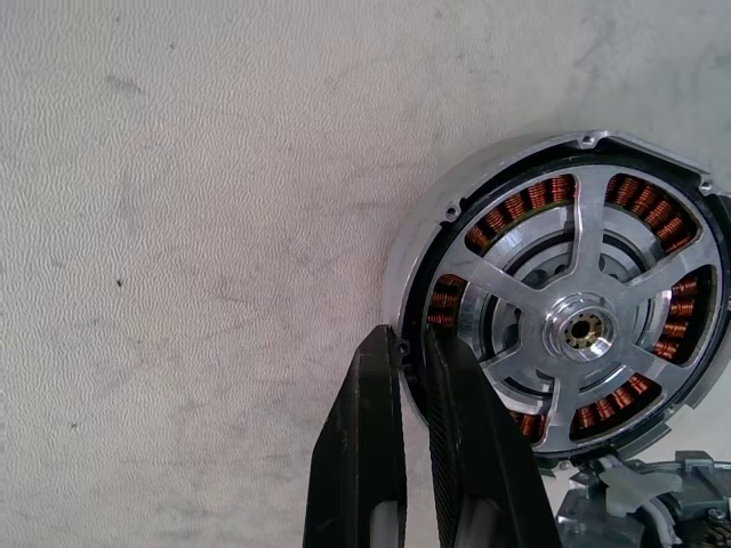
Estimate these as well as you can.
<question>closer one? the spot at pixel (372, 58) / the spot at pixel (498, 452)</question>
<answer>the spot at pixel (498, 452)</answer>
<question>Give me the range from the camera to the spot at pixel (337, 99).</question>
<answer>about 0.116 metres</answer>
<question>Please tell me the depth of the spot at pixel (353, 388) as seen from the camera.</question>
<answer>about 0.076 metres</answer>
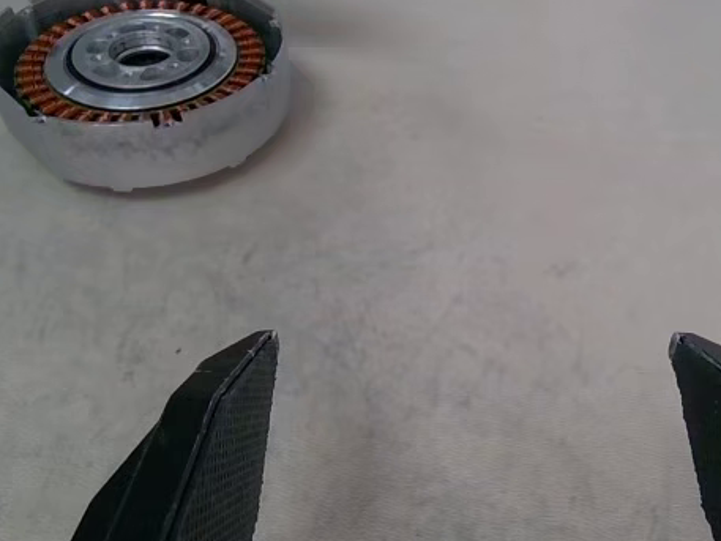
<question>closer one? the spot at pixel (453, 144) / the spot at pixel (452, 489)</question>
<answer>the spot at pixel (452, 489)</answer>
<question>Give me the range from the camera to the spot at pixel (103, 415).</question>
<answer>about 0.147 metres</answer>
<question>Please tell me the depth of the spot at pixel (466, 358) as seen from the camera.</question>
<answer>about 0.160 metres</answer>
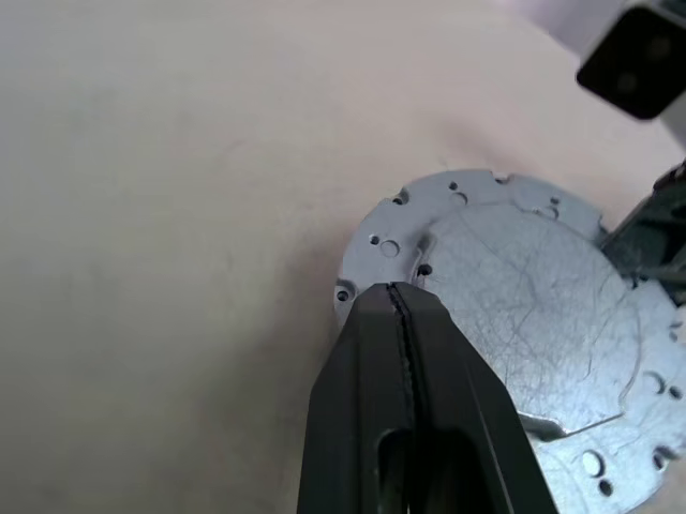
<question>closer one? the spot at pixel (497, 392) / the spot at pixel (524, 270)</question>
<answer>the spot at pixel (497, 392)</answer>
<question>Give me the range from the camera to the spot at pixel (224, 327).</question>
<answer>about 0.129 metres</answer>
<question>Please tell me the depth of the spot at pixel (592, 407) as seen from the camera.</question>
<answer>about 0.094 metres</answer>
